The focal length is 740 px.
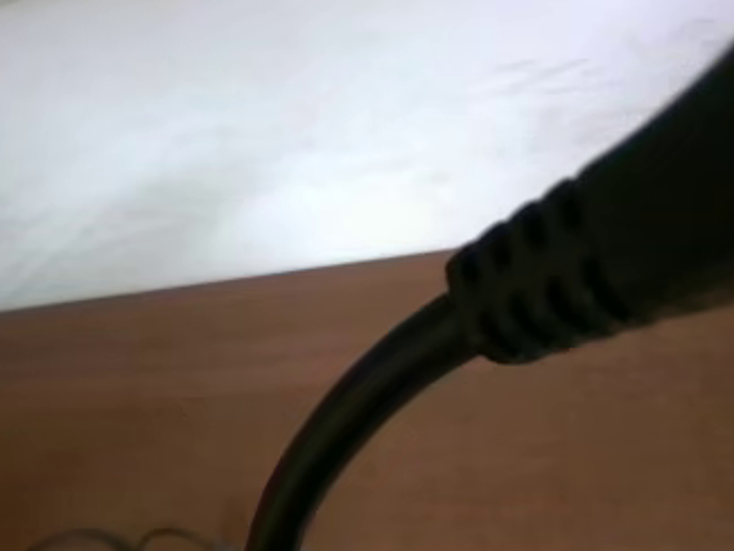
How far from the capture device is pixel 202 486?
2.175 ft

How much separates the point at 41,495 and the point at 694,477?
1.932 ft

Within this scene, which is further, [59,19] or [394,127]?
[394,127]

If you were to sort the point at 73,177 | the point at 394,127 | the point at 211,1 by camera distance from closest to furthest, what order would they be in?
the point at 211,1
the point at 394,127
the point at 73,177

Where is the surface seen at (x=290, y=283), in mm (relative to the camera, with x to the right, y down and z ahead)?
(-86, 9, 801)

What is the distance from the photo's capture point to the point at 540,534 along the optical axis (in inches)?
22.79

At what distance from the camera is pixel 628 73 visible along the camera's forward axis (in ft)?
2.031

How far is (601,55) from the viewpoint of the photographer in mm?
606

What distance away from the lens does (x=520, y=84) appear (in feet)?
2.058

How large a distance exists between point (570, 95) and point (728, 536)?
0.359 meters

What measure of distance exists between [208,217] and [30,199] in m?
0.187

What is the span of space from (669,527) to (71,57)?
1.979 feet

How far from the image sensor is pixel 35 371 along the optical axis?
0.799 meters

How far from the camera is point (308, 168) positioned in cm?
69.6

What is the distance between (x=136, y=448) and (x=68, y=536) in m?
0.105

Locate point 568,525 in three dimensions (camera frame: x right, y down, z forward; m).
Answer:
(0.153, 0.194, 0.579)

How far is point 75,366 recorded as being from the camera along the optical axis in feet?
2.596

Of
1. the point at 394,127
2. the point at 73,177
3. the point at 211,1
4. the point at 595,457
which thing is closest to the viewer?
the point at 211,1

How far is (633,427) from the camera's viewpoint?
2.037 feet

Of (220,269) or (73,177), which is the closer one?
(73,177)

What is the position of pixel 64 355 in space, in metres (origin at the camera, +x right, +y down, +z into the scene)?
(-0.349, 0.092, 0.805)

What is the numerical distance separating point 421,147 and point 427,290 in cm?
15.1

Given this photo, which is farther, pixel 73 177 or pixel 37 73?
pixel 73 177
